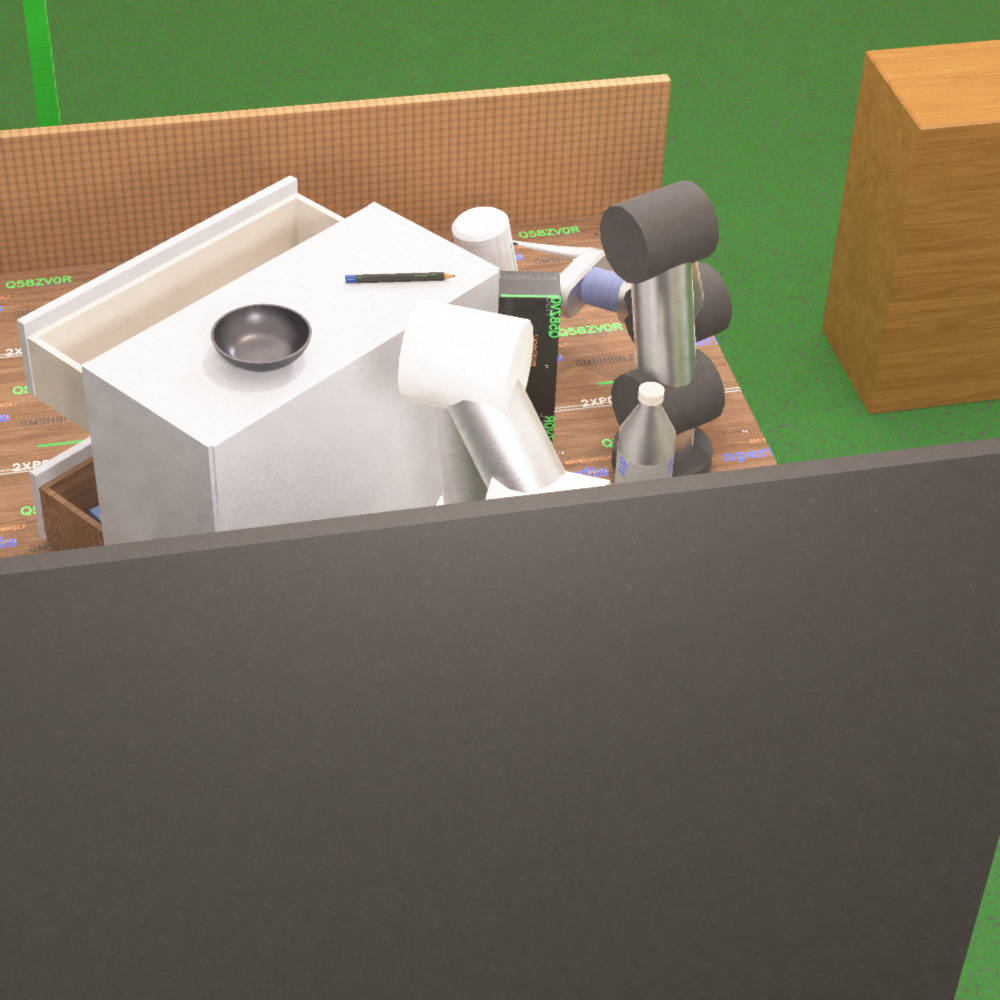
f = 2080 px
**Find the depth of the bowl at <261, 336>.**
~2.27 meters.

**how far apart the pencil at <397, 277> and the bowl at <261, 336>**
~0.18 meters.

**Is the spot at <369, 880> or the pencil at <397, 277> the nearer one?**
The spot at <369, 880>.

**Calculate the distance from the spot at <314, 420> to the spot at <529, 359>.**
~0.27 meters.

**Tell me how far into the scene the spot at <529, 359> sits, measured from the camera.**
~2.11 meters.

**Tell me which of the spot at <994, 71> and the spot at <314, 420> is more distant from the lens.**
The spot at <994, 71>.

